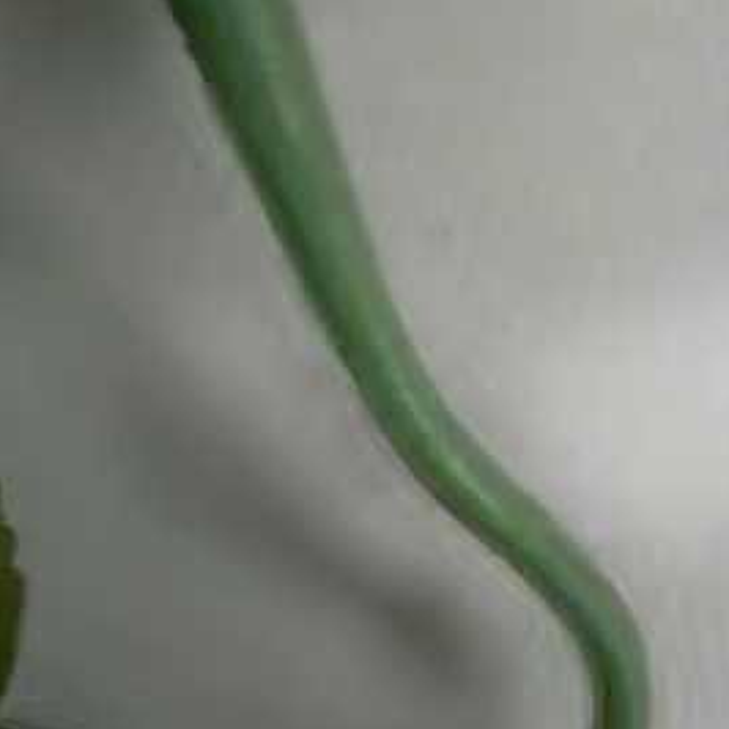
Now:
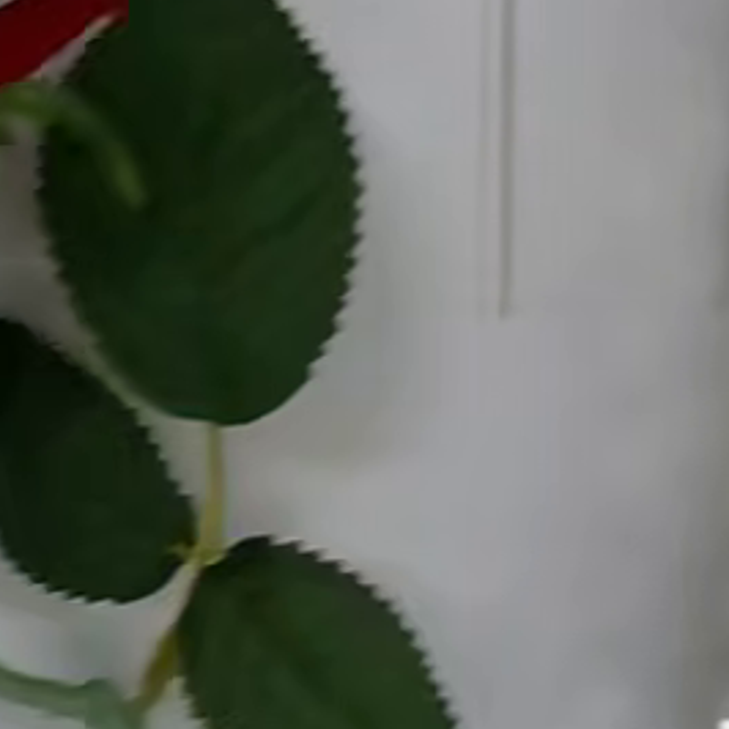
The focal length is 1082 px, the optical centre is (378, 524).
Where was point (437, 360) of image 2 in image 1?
out of view
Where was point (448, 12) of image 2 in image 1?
out of view
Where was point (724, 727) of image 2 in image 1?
out of view
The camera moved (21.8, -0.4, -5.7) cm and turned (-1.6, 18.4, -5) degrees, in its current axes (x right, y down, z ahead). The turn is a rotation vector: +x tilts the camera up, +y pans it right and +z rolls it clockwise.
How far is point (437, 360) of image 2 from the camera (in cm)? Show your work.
In image 1: out of view, so can't triangulate
Estimated depth ≈ 19.6 cm
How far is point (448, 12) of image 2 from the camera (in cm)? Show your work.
In image 1: out of view, so can't triangulate
Estimated depth ≈ 18.0 cm
